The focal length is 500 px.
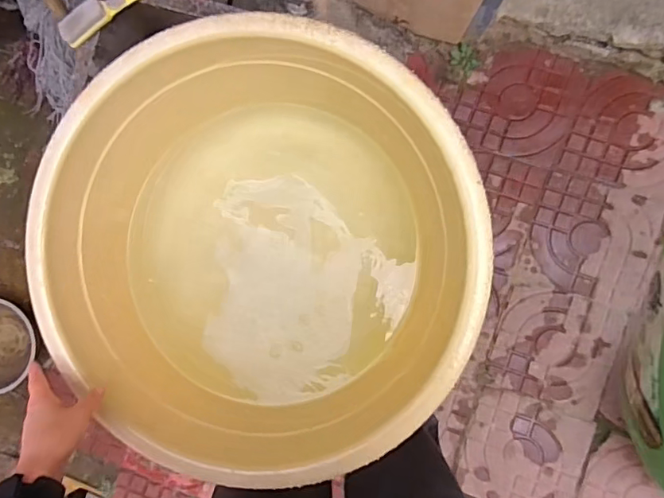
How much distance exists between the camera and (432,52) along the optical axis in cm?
115.6

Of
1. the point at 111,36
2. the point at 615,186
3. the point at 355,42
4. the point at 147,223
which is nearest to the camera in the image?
the point at 355,42

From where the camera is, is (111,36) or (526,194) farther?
(526,194)

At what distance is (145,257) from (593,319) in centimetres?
95.8

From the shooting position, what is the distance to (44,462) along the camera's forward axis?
16.38 inches

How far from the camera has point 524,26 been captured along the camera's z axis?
108.1 centimetres

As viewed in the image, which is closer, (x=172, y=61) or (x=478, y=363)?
(x=172, y=61)

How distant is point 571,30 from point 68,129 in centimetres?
98.3

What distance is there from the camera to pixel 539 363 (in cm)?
117.4

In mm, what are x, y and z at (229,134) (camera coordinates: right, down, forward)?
(-157, -173, 739)

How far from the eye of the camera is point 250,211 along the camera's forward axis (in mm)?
705

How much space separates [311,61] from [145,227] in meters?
0.347

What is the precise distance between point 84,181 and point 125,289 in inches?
7.25

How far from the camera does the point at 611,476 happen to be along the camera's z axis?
1155 millimetres

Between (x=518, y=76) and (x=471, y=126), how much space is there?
14.1cm

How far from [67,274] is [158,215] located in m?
0.175

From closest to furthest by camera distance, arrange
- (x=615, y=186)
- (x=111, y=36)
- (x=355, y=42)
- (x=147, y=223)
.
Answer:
(x=355, y=42)
(x=147, y=223)
(x=111, y=36)
(x=615, y=186)

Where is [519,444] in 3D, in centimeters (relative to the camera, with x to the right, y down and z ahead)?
(40.5, 42.7, 117.4)

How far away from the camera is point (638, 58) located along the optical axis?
107.7 centimetres

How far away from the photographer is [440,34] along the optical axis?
1.120 meters

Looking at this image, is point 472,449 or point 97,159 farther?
point 472,449

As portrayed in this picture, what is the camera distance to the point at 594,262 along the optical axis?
116.5 centimetres

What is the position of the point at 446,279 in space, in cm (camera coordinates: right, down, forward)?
(12.2, 3.2, 57.0)
